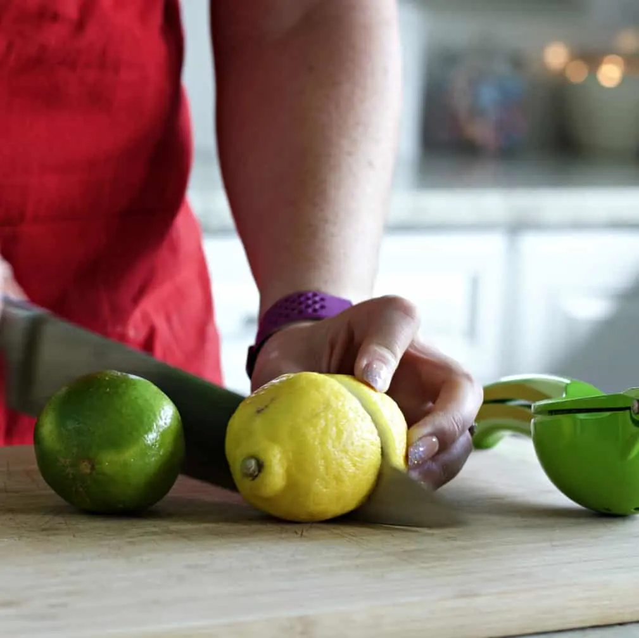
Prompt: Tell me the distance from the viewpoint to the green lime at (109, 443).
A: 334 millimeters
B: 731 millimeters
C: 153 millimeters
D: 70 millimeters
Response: B

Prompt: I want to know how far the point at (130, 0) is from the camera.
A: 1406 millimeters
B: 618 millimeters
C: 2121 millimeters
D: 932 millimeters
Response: D

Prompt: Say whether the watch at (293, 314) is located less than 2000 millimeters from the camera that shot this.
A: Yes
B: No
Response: A

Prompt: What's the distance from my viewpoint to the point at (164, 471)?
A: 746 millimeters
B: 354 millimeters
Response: A

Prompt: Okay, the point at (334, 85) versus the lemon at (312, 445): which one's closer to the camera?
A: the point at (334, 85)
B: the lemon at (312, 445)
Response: B

